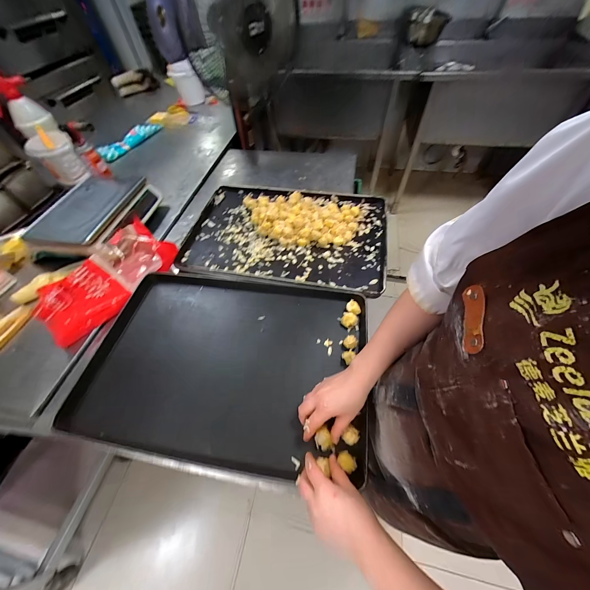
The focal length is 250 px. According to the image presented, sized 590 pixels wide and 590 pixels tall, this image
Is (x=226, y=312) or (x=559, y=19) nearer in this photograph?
(x=226, y=312)

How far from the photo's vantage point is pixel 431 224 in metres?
1.902

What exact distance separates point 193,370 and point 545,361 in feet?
1.923

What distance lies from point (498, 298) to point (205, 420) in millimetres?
525

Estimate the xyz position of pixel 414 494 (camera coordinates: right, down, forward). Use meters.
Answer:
(0.172, 0.289, 0.359)

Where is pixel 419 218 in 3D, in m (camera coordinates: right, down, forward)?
(0.976, -0.600, 1.940)

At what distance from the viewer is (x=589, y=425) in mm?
150

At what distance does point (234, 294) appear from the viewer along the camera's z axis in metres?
0.664

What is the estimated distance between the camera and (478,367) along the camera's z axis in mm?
211

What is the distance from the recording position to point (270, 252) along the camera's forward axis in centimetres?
74.2

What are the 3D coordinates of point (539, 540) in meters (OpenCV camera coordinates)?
(0.165, 0.165, 0.167)

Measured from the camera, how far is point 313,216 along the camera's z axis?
0.752m

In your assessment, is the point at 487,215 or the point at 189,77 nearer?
the point at 487,215

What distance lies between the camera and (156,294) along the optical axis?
0.673 meters

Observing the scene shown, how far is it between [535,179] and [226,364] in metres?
0.584

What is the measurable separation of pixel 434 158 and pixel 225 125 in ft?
6.196

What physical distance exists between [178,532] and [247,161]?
5.785 feet

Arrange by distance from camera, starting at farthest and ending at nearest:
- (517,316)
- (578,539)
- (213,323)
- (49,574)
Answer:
(49,574) → (213,323) → (517,316) → (578,539)

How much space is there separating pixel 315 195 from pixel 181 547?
165.9 centimetres

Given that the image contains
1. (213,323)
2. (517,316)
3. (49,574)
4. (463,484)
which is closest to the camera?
(517,316)

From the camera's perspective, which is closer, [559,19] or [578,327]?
[578,327]

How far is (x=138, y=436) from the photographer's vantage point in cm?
48.1

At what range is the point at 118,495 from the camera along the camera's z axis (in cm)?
117.2
